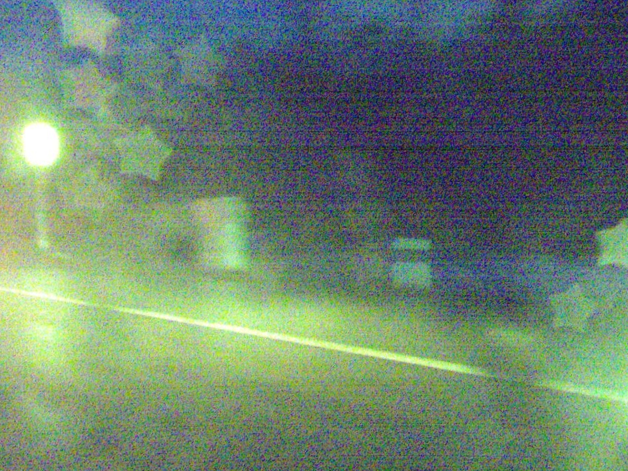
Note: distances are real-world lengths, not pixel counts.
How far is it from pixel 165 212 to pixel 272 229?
7.34 m

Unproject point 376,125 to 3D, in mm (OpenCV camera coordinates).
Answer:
(2014, -3416, 21048)

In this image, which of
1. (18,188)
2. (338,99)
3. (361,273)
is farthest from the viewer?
(18,188)

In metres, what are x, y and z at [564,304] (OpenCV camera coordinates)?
(3.93, 1.06, 10.08)

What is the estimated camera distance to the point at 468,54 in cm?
162

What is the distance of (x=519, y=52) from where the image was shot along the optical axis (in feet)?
5.01

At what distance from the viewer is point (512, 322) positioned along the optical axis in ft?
52.8

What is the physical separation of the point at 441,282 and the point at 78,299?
7290mm

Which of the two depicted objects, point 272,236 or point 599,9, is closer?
point 599,9

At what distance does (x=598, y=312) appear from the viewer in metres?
9.50

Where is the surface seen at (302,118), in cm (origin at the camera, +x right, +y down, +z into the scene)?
(-44, -484, 2852)

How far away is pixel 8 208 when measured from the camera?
5386cm

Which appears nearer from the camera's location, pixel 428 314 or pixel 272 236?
pixel 428 314

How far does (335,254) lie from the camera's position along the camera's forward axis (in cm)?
1920

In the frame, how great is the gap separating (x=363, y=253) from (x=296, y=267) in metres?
2.03

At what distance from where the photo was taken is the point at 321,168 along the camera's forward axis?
22.2 m

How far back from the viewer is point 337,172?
21.2 m

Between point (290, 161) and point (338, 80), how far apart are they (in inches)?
219

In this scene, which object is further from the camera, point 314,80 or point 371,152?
point 314,80

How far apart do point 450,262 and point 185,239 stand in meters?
12.7

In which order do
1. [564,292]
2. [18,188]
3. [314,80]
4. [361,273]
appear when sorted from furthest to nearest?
[18,188], [314,80], [361,273], [564,292]

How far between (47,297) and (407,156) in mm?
10837

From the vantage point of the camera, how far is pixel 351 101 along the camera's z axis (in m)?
28.6
